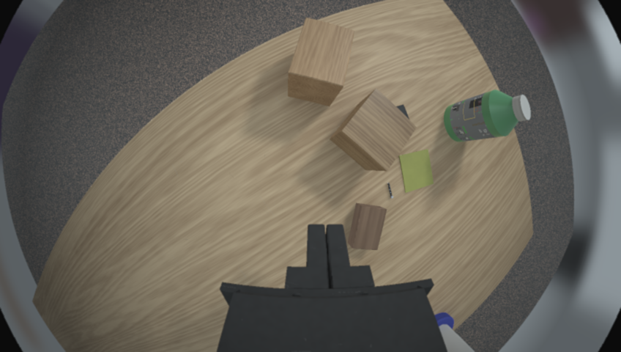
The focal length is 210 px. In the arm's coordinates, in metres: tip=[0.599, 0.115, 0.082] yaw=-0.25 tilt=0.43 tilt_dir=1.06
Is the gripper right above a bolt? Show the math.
Bolt: at (389, 190)
Spot straight below the gripper: (311, 208)
Error right in the image ≈ 0.102 m
Error up in the image ≈ 0.021 m
Image right, in the arm's axes = (cos(yaw), sin(yaw)) = (cos(-0.25), sin(-0.25)) = (0.969, -0.247)
Image up, in the arm's axes = (-sin(yaw), cos(yaw)) = (0.247, 0.969)
Move = error right × image right + error up × image up = 0.102 × (0.969, -0.247) + 0.021 × (0.247, 0.969) = (0.104, -0.005) m
Goal = tip + move = (0.599, 0.115) + (0.104, -0.005) = (0.703, 0.110) m
Distance to move = √(0.104² + (-0.005)²) = 0.104 m
Lined up (within 0.02 m)? 0.104 ≥ 0.02, so no
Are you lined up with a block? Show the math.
Block: at (367, 226)
Spot straight below the gripper: (311, 208)
Error right in the image ≈ 0.064 m
Error up in the image ≈ -0.021 m
Image right, in the arm's axes = (cos(yaw), sin(yaw)) = (cos(-0.25), sin(-0.25)) = (0.969, -0.247)
Image up, in the arm's axes = (-sin(yaw), cos(yaw)) = (0.247, 0.969)
Move = error right × image right + error up × image up = 0.064 × (0.969, -0.247) + (-0.021) × (0.247, 0.969) = (0.057, -0.036) m
Goal = tip + move = (0.599, 0.115) + (0.057, -0.036) = (0.656, 0.079) m
Distance to move = √(0.057² + (-0.036)²) = 0.067 m
Lined up (within 0.02 m)? 0.067 ≥ 0.02, so no
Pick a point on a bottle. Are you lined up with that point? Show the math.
Bottle: at (485, 116)
Spot straight below the gripper: (311, 208)
Error right in the image ≈ 0.205 m
Error up in the image ≈ 0.116 m
Image right, in the arm's axes = (cos(yaw), sin(yaw)) = (cos(-0.25), sin(-0.25)) = (0.969, -0.247)
Image up, in the arm's axes = (-sin(yaw), cos(yaw)) = (0.247, 0.969)
Move = error right × image right + error up × image up = 0.205 × (0.969, -0.247) + 0.116 × (0.247, 0.969) = (0.227, 0.062) m
Goal = tip + move = (0.599, 0.115) + (0.227, 0.062) = (0.826, 0.177) m
Distance to move = √(0.227² + 0.062²) = 0.235 m
Lined up (within 0.02 m)? 0.235 ≥ 0.02, so no
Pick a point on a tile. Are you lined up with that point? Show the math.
Tile: at (416, 170)
Spot straight below the gripper: (311, 208)
Error right in the image ≈ 0.145 m
Error up in the image ≈ 0.047 m
Image right, in the arm's axes = (cos(yaw), sin(yaw)) = (cos(-0.25), sin(-0.25)) = (0.969, -0.247)
Image up, in the arm's axes = (-sin(yaw), cos(yaw)) = (0.247, 0.969)
Move = error right × image right + error up × image up = 0.145 × (0.969, -0.247) + 0.047 × (0.247, 0.969) = (0.152, 0.010) m
Goal = tip + move = (0.599, 0.115) + (0.152, 0.010) = (0.751, 0.125) m
Distance to move = √(0.152² + 0.010²) = 0.152 m
Lined up (within 0.02 m)? 0.152 ≥ 0.02, so no
